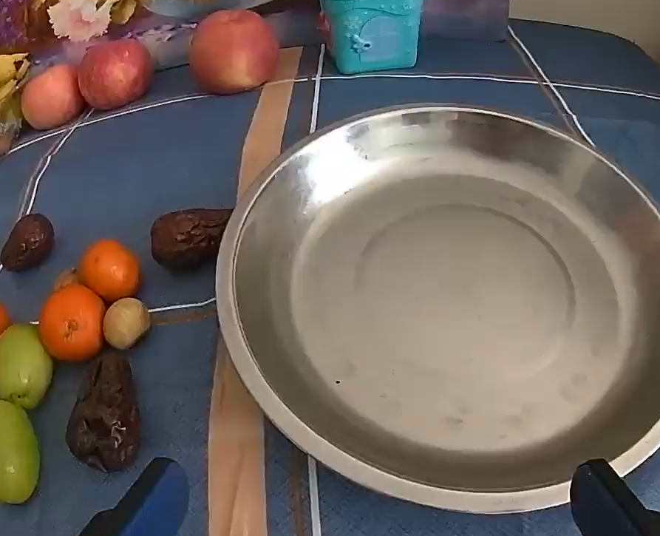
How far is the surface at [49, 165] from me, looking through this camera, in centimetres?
~34.1 cm
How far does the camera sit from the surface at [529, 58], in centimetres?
~37.9 cm
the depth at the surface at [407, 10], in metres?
~0.323 m
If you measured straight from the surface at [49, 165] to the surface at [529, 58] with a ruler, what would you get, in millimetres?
~450 mm
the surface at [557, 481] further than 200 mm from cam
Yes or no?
No
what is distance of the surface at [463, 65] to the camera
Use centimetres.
~36.6 cm
